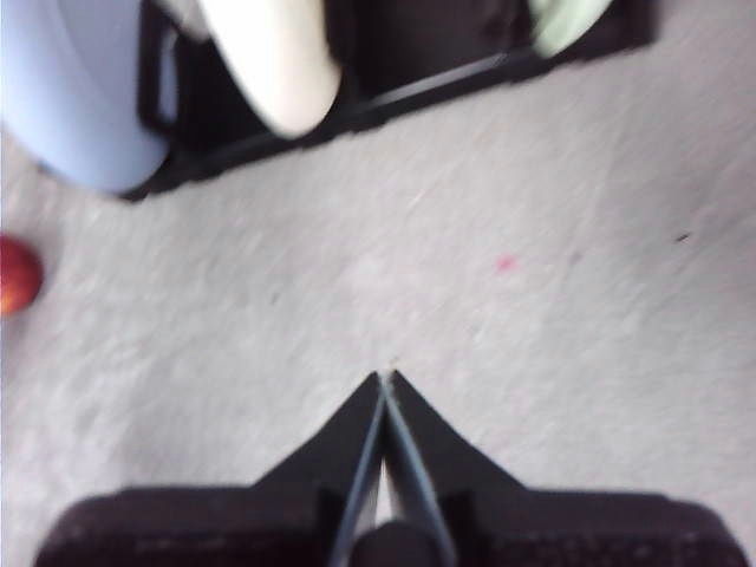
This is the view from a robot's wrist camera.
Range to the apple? 45.2 centimetres
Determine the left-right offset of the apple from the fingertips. left by 31.0 centimetres
